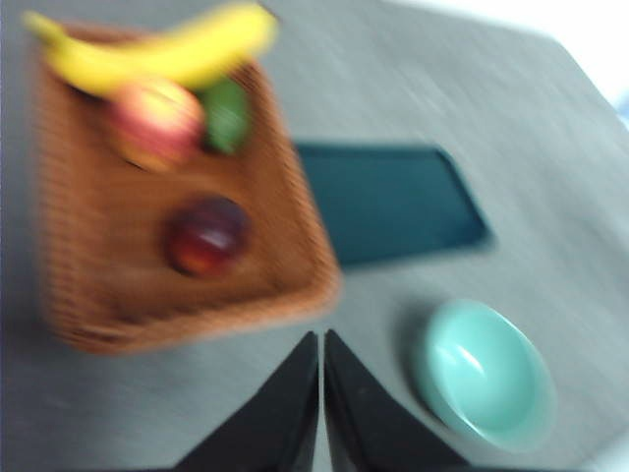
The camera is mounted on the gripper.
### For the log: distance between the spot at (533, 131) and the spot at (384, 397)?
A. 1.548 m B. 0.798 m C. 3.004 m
B. 0.798 m

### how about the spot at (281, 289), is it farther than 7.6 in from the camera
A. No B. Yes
B. Yes

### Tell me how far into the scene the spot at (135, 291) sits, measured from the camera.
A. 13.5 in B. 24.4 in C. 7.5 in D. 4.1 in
A. 13.5 in

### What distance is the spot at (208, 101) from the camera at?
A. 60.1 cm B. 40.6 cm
B. 40.6 cm

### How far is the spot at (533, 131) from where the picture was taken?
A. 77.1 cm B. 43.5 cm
A. 77.1 cm

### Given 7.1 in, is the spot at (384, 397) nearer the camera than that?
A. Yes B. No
A. Yes

